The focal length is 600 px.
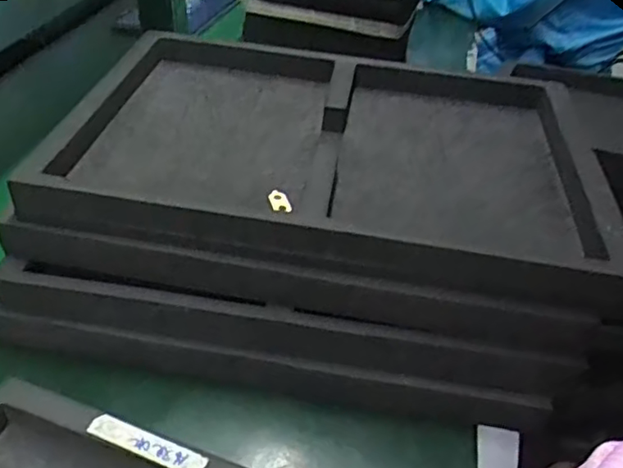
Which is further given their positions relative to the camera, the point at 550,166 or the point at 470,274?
the point at 550,166

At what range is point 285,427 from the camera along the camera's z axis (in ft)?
1.440

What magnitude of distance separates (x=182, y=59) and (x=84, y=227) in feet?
0.849

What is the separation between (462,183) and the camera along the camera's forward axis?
0.488m

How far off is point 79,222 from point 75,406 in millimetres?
128

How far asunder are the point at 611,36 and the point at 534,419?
772mm

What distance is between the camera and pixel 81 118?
47.5cm

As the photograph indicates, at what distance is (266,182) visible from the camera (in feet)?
1.545

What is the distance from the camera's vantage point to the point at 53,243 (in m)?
0.432

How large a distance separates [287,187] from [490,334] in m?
0.183

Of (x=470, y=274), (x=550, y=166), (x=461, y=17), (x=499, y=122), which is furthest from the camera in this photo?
(x=461, y=17)

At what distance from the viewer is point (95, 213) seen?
16.64 inches

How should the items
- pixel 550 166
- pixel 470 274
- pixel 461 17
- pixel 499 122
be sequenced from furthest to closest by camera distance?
pixel 461 17 > pixel 499 122 > pixel 550 166 > pixel 470 274

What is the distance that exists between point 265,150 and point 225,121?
2.38 inches

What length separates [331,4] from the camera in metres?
0.836

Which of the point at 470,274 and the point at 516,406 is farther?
the point at 516,406

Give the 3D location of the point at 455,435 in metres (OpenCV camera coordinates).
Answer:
(0.105, 0.148, 0.443)

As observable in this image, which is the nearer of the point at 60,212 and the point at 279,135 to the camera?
the point at 60,212

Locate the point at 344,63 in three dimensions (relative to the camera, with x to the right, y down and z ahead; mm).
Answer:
(32, -167, 588)

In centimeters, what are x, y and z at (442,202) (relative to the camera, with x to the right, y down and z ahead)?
(10.1, -2.4, 46.7)

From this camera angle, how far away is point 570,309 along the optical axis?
41.3cm

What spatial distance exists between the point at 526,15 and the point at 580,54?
0.113 meters

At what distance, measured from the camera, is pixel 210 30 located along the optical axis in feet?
3.287
